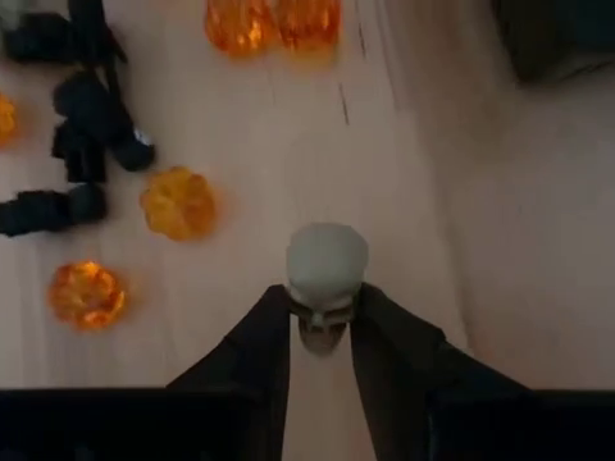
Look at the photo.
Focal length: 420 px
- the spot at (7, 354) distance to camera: 142 mm
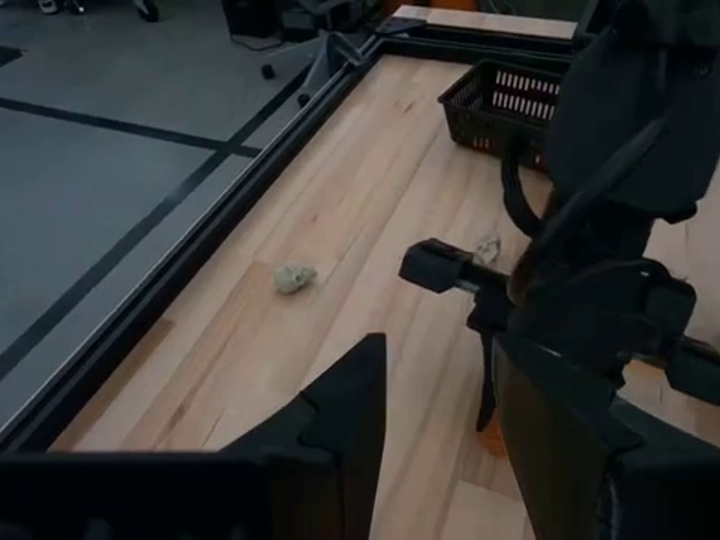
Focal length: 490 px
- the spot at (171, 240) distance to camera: 1724 mm
